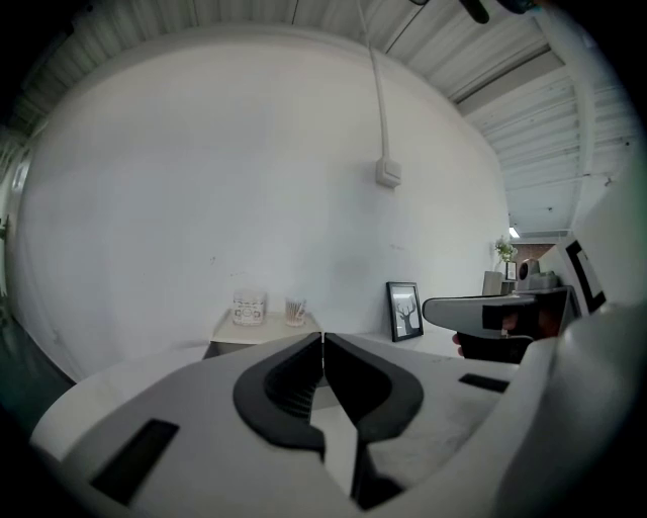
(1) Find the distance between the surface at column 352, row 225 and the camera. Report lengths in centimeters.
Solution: 47.0
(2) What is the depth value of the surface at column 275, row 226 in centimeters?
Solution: 40.6
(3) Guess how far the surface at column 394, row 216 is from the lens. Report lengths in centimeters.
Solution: 51.7
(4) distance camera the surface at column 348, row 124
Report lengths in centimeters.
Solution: 45.7
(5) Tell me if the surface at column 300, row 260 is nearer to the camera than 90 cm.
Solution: Yes.
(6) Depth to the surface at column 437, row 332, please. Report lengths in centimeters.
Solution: 53.5
